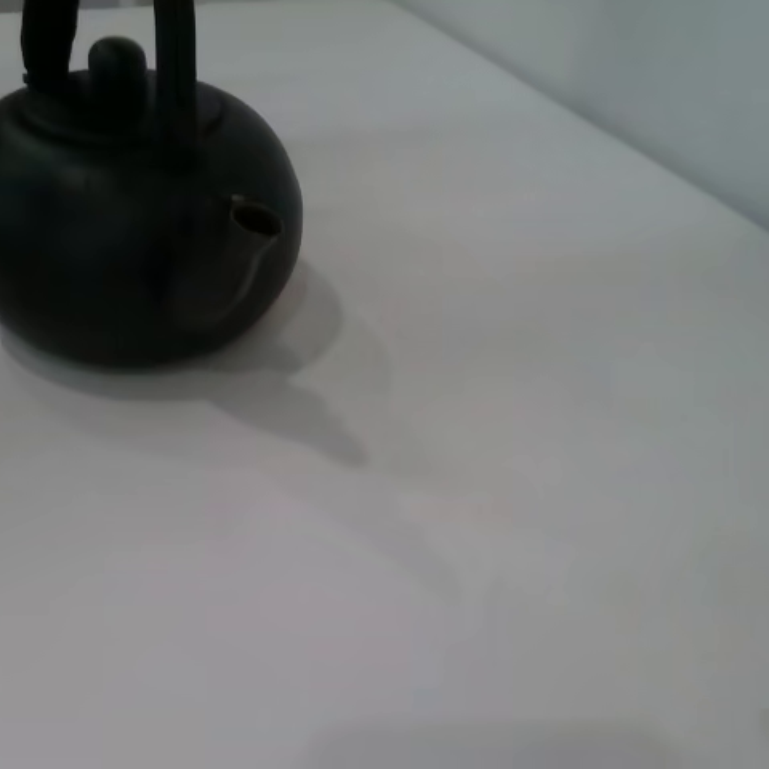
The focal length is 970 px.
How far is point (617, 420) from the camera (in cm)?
34.6
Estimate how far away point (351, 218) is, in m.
0.466
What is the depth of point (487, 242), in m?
0.452
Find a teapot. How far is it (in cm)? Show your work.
Pixel: (124, 209)
Edge pixels: (123, 39), (123, 366)
Size in pixels = 366 - 39 = 327 px
True size: about 11.0 cm
Depth = focal length * true size / size in pixels = 970 * 11.0 / 327 = 32.6 cm
